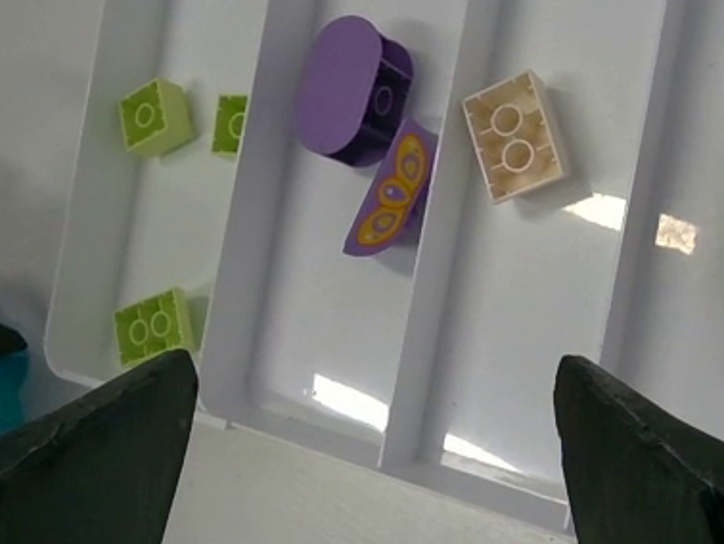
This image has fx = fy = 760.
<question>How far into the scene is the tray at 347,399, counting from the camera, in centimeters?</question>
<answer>35.6 cm.</answer>
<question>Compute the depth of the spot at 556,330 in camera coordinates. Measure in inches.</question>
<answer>12.1 in.</answer>
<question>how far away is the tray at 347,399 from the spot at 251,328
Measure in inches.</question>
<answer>2.5 in.</answer>
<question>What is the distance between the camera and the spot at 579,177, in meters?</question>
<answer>0.307 m.</answer>
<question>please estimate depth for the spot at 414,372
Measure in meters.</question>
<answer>0.323 m.</answer>
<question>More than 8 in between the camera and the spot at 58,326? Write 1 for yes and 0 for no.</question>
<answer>1</answer>
